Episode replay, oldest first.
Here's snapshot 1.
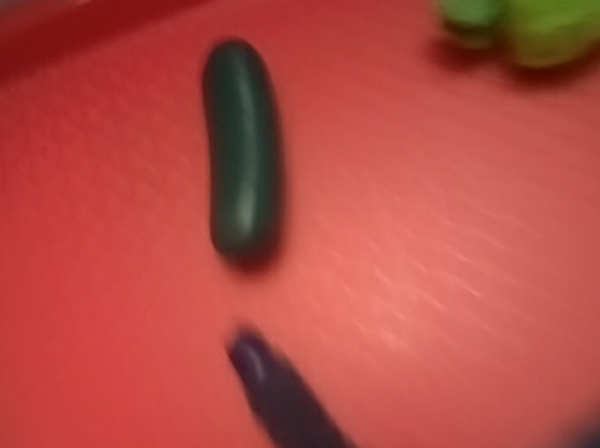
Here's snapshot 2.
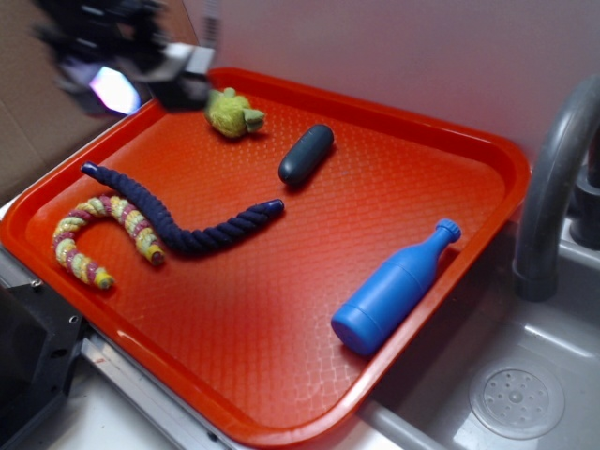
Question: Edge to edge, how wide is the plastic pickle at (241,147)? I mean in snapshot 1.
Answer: approx. 24 mm

